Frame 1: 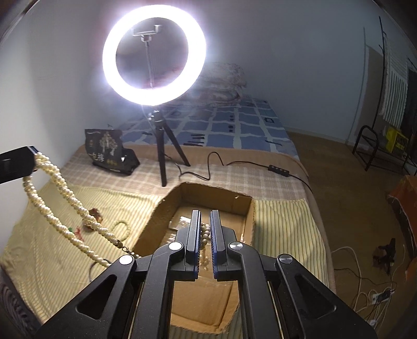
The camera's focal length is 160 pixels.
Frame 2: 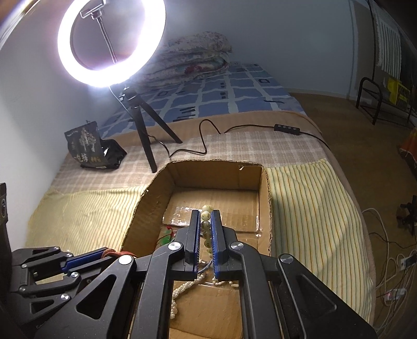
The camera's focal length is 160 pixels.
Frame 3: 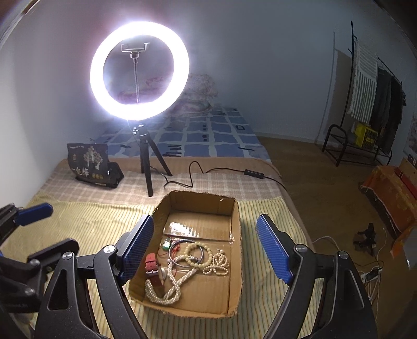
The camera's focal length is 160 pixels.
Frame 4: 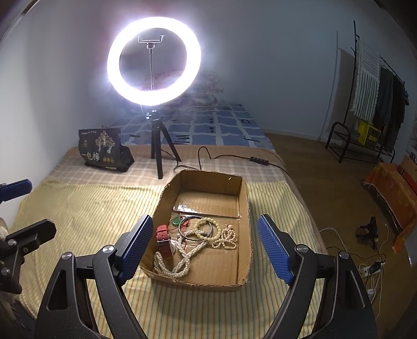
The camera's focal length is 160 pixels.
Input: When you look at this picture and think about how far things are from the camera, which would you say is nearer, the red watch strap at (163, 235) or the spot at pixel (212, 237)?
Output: The red watch strap at (163, 235) and the spot at pixel (212, 237) differ in depth, and the closer of them is the red watch strap at (163, 235).
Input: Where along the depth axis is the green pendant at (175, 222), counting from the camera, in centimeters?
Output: From where the picture was taken, the green pendant at (175, 222) is about 33.5cm away.
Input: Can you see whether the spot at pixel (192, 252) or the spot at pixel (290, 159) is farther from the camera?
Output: Of the spot at pixel (192, 252) and the spot at pixel (290, 159), the more remote from the camera is the spot at pixel (290, 159).
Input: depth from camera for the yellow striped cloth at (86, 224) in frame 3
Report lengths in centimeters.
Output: The camera sees the yellow striped cloth at (86, 224) in frame 3 at a depth of 33.4cm.
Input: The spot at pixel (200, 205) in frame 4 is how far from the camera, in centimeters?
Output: Relative to the camera, the spot at pixel (200, 205) in frame 4 sits at a depth of 37.9cm.
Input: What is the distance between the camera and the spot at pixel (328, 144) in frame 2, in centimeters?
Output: Measured from the camera, the spot at pixel (328, 144) in frame 2 is 76.4cm away.
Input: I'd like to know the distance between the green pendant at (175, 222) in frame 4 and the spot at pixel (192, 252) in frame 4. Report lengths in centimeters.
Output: Measured point to point, the green pendant at (175, 222) in frame 4 and the spot at pixel (192, 252) in frame 4 are 8.4cm apart.
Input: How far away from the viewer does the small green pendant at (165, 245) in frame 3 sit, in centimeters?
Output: The z-distance from the camera to the small green pendant at (165, 245) in frame 3 is 31.3cm.
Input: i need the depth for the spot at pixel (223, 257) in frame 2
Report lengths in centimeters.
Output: The distance between the lens and the spot at pixel (223, 257) in frame 2 is 7.3cm.
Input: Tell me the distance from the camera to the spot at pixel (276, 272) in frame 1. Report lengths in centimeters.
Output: The distance between the camera and the spot at pixel (276, 272) in frame 1 comes out to 6.2cm.
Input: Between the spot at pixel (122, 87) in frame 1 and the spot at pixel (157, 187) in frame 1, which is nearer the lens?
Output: Looking at the spot at pixel (157, 187) in frame 1 and the spot at pixel (122, 87) in frame 1, what sits nearer the lens is the spot at pixel (122, 87) in frame 1.
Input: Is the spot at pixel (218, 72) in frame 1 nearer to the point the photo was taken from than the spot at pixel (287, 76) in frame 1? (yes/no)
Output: Yes
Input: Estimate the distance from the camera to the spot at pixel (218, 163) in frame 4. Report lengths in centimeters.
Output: The spot at pixel (218, 163) in frame 4 lies at roughly 54.9cm from the camera.
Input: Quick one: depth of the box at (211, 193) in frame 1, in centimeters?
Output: From where the picture was taken, the box at (211, 193) in frame 1 is about 33.7cm away.
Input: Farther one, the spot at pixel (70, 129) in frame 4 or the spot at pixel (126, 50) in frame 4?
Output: Of the spot at pixel (70, 129) in frame 4 and the spot at pixel (126, 50) in frame 4, the more remote from the camera is the spot at pixel (70, 129) in frame 4.
